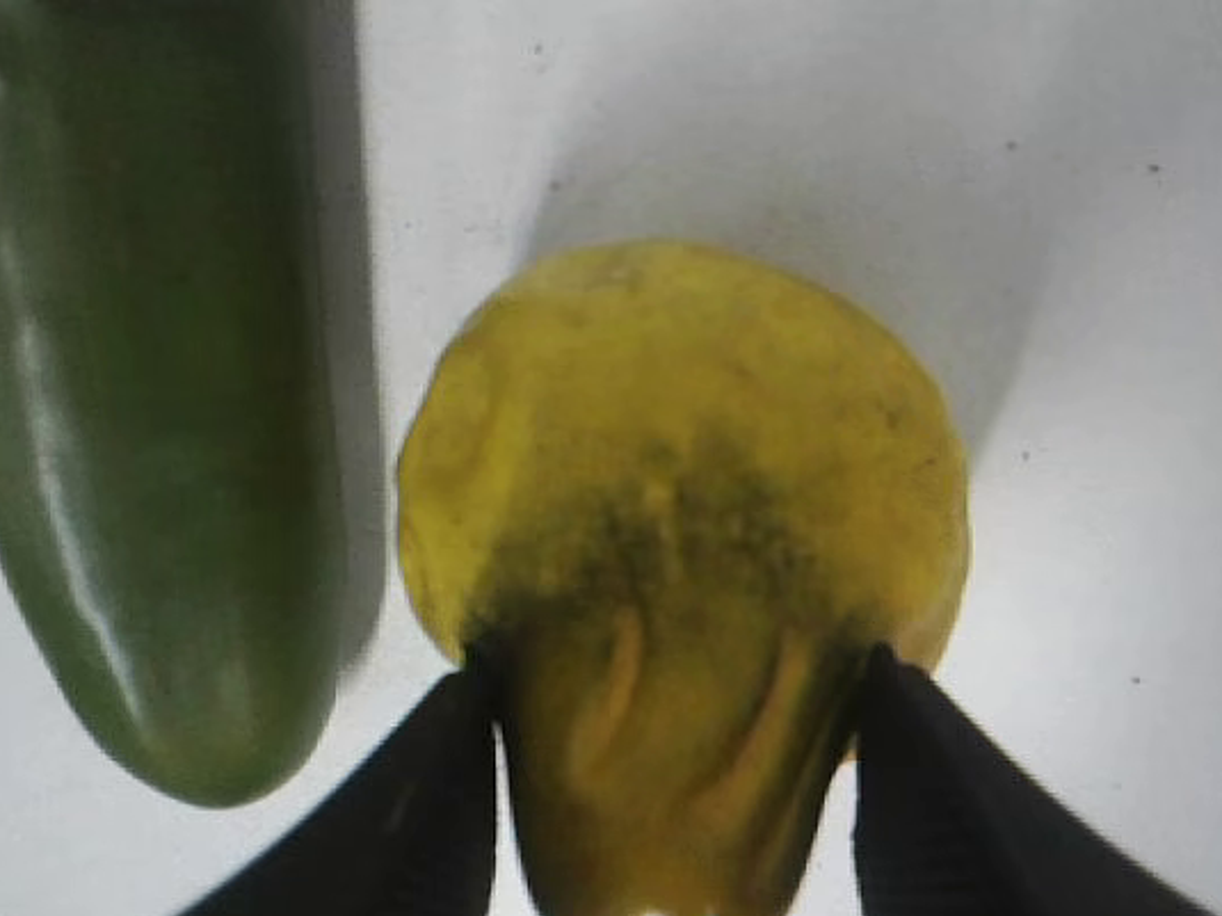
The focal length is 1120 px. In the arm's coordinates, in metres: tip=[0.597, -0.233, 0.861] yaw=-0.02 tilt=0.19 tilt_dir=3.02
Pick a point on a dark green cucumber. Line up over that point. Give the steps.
Dark green cucumber: at (147, 389)
Where the gripper would land: (677, 741)
Offset right in the picture: about -0.073 m
Offset up in the picture: about 0.028 m
Picture right, in the arm's axes = (cos(yaw), sin(yaw)) = (cos(-0.02), sin(-0.02)) = (1.000, -0.020)
Picture up, in the arm's axes = (-sin(yaw), cos(yaw)) = (0.020, 1.000)
Move = offset right * picture right + offset up * picture up = -0.073 * (1.000, -0.020) + 0.028 * (0.020, 1.000) = (-0.072, 0.029) m
New position = tip + move = (0.597, -0.233) + (-0.072, 0.029) = (0.525, -0.204) m
Distance to move = sqrt((-0.072)^2 + 0.029^2) = 0.078 m
Already lined up (within 0.02 m)? 0.078 >= 0.02, so no
